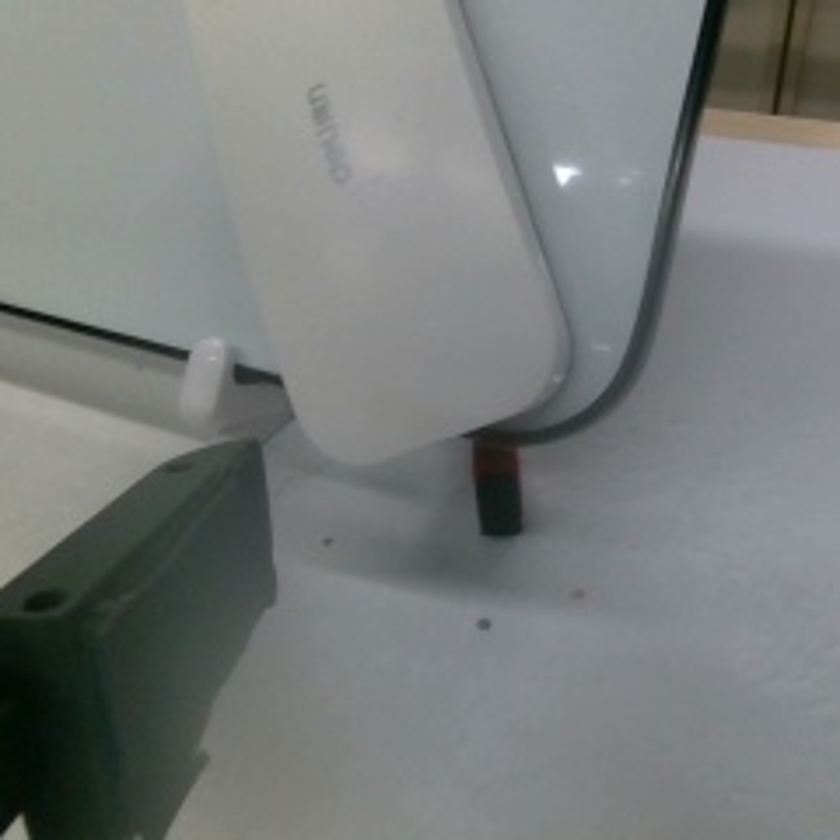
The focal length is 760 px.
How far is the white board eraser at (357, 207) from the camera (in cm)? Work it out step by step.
True size ~ 6.1 cm
Opposite edges: (242, 244), (509, 159)
Size in the image = sqrt((509 - 242)**2 + (244 - 159)**2) = 280 px
Distance = focal length * true size / size in the image = 760 * 6.1 / 280 = 16.6 cm
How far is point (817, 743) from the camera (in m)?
0.147
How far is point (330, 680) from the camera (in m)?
0.160
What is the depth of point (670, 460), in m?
0.207
